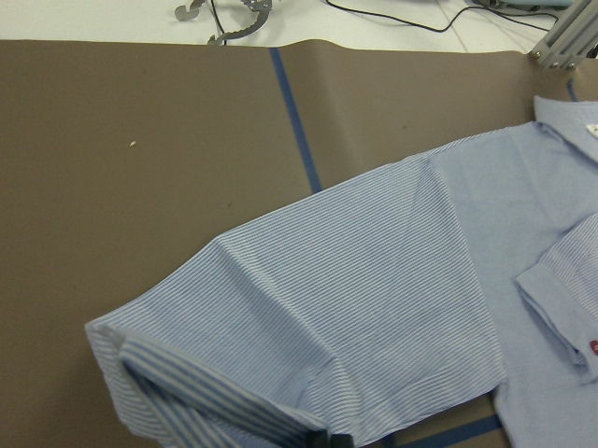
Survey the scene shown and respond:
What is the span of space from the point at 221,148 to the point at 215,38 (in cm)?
28.8

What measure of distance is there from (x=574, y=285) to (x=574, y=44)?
33.2cm

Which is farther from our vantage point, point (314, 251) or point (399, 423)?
point (314, 251)

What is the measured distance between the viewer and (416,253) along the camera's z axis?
385 mm

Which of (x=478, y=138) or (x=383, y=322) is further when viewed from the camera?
(x=478, y=138)

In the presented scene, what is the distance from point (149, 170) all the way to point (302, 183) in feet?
0.431

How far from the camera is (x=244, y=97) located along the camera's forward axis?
425 mm

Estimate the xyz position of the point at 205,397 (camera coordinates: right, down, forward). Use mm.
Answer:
(-40, 72, 183)

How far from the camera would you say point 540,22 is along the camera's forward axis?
0.869 m

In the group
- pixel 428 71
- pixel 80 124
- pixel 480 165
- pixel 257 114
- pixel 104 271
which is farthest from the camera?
pixel 428 71

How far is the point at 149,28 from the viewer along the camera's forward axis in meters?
0.588

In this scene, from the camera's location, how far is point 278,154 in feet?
1.320

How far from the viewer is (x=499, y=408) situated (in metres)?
0.336

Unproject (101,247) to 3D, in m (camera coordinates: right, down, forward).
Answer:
(-0.145, 0.016, 0.318)

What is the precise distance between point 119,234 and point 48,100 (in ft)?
0.470

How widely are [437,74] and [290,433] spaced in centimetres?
46.9

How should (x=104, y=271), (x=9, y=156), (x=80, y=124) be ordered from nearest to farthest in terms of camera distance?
(x=104, y=271), (x=9, y=156), (x=80, y=124)

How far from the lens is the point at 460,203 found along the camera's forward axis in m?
0.427

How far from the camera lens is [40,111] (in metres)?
0.360

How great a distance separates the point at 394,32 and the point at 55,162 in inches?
23.22

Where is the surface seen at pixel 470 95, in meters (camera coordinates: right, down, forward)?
(0.204, -0.157, 0.519)

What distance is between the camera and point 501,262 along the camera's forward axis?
40.6cm

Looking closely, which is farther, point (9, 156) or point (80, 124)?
point (80, 124)
